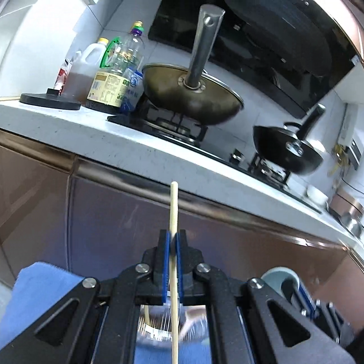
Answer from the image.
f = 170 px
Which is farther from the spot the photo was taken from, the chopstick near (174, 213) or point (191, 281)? The farther one is the chopstick near (174, 213).
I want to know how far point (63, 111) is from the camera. About 21.6 centimetres from the camera.
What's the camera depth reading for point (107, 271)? 30.9 centimetres or so.
